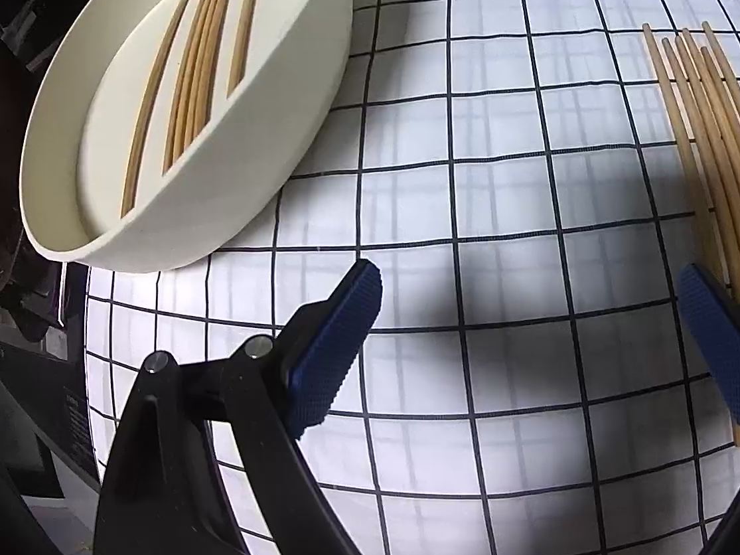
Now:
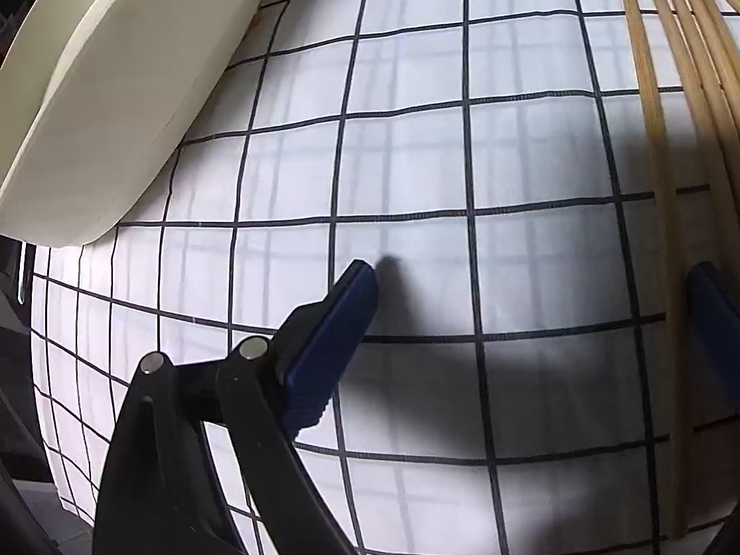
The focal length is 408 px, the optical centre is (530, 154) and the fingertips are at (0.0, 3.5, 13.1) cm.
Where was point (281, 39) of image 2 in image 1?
[375, 90]
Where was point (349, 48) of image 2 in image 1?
[443, 104]
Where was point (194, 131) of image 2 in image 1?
[302, 168]
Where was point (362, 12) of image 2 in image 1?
[450, 74]
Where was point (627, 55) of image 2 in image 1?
[659, 115]
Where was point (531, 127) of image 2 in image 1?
[597, 172]
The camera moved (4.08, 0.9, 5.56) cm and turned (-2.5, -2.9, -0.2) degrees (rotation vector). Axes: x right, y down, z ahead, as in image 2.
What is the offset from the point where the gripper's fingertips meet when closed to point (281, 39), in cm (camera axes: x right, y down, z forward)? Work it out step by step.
Same point in image 1: (375, 90)
Lens distortion: too large to triangulate
Depth ≈ 15.8 cm
Right of the camera ≈ -11.6 cm
Down from the camera ≈ -5.3 cm
From the fingertips = (right, down, depth) - fingertips = (-11.6, -5.3, 15.8) - (0.0, 3.5, 13.1) = (-11.6, -8.8, 2.7) cm
Between the fingers? no
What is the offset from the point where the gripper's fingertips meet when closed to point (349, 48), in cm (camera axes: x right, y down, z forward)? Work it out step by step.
Same point in image 1: (443, 104)
Lens distortion: too large to triangulate
Depth ≈ 15.3 cm
Right of the camera ≈ -7.5 cm
Down from the camera ≈ -4.4 cm
From the fingertips = (right, down, depth) - fingertips = (-7.5, -4.4, 15.3) - (0.0, 3.5, 13.1) = (-7.5, -7.9, 2.2) cm
Between the fingers? no
